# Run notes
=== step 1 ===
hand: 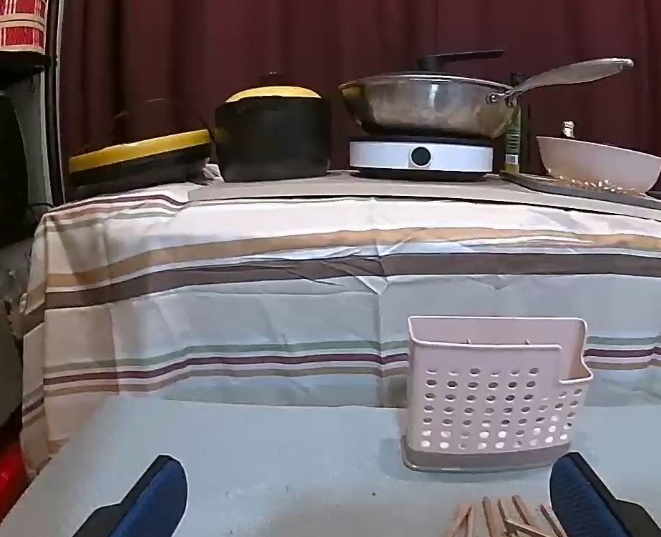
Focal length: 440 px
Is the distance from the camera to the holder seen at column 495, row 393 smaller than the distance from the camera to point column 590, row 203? Yes
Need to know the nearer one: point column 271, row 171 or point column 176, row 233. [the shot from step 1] Point column 176, row 233
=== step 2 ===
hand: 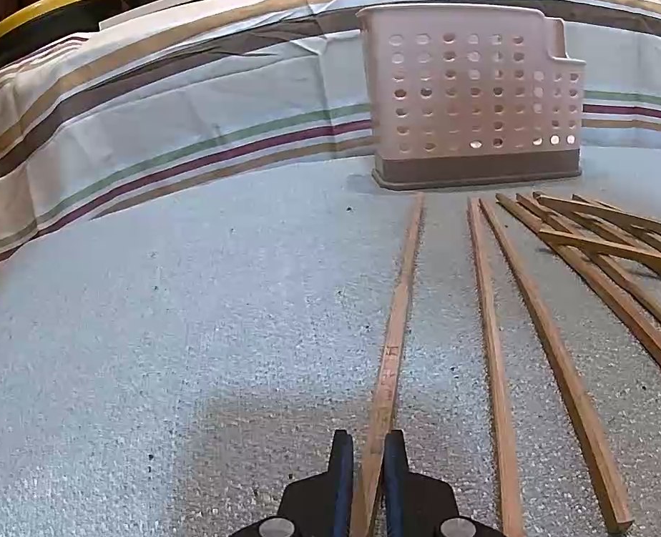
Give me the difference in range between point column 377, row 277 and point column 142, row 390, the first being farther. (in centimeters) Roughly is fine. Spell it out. Five centimetres
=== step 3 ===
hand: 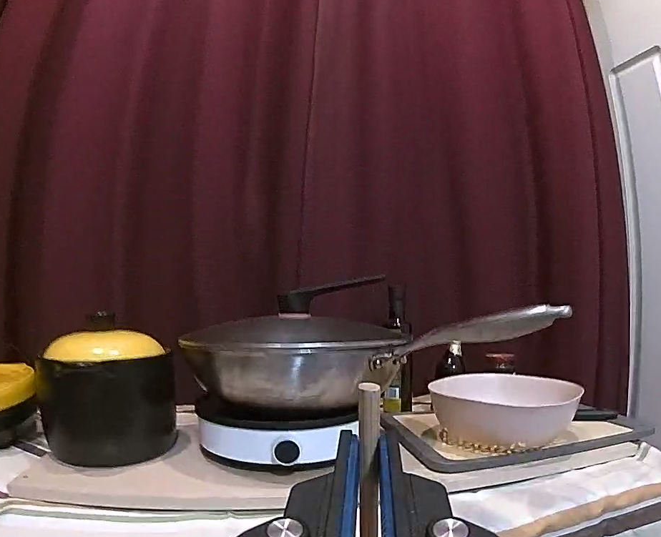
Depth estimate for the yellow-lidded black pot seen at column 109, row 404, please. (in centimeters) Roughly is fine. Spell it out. Forty-nine centimetres
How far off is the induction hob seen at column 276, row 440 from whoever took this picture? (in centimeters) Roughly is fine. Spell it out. Forty-seven centimetres
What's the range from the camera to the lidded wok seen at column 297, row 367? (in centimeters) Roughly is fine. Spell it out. Forty-seven centimetres
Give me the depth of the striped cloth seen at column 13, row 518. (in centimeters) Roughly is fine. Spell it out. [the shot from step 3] Thirty-four centimetres
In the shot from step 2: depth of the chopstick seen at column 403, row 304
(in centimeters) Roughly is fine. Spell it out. Nineteen centimetres
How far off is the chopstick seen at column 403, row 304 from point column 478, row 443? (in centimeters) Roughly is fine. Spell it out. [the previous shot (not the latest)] Eight centimetres
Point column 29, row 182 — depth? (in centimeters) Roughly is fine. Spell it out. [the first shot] Eighty-eight centimetres
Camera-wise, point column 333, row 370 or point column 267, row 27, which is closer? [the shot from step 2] Point column 333, row 370
